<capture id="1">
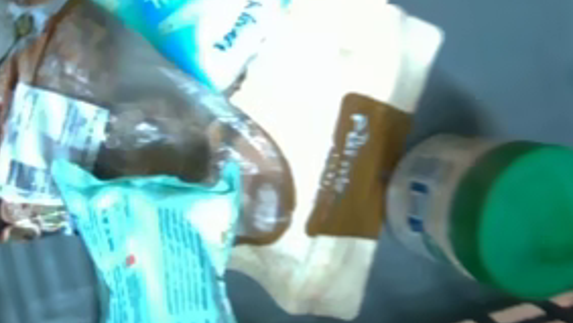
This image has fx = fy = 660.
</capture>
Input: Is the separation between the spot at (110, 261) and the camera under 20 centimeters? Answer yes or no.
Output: No
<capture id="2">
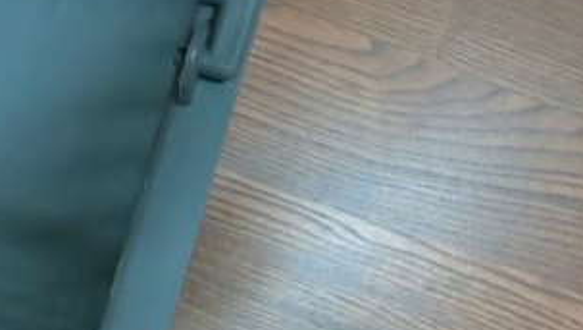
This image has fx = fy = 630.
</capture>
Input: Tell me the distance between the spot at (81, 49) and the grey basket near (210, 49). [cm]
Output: 27.7 centimeters
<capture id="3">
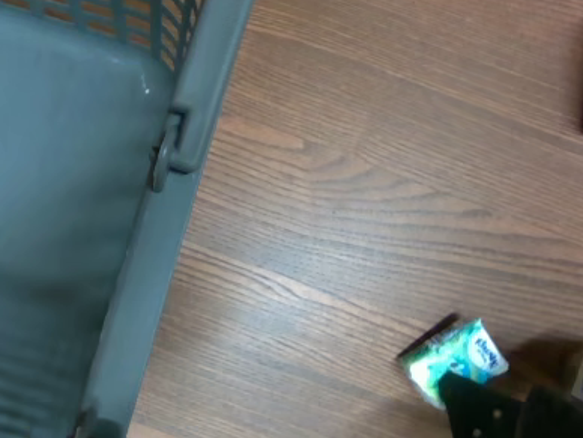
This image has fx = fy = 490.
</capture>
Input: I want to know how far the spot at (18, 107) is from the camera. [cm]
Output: 38.5 centimeters
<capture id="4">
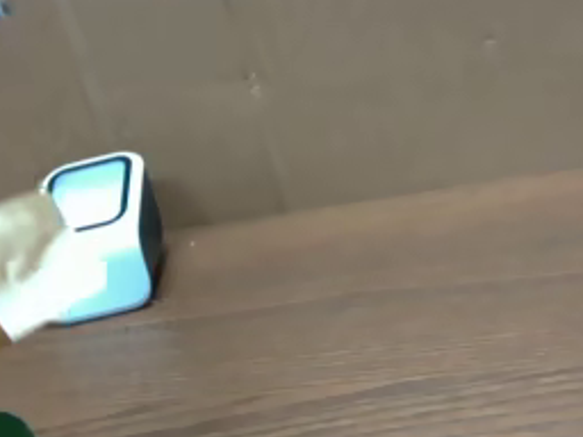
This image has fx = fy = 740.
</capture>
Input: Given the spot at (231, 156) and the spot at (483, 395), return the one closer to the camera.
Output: The spot at (483, 395)
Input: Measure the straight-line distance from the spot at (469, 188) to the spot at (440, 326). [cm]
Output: 19.5 centimeters
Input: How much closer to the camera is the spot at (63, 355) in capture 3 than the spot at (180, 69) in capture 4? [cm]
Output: 25.0 centimeters
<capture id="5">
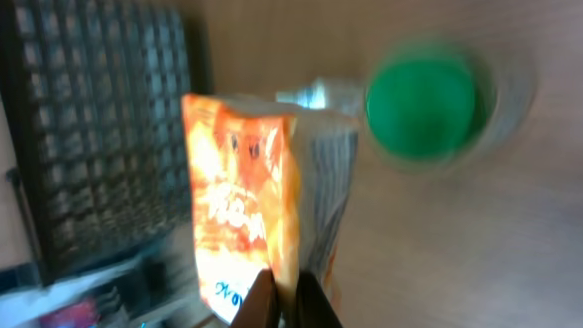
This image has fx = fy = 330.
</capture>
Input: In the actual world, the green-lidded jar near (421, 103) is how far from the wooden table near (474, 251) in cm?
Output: 14.3 centimeters
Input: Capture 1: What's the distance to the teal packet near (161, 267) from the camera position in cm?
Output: 27.2 centimeters
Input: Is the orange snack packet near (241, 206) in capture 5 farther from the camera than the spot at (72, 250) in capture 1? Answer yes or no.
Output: No
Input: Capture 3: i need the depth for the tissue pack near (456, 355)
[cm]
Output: 42.8 centimeters
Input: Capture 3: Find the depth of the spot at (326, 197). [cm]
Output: 45.1 centimeters
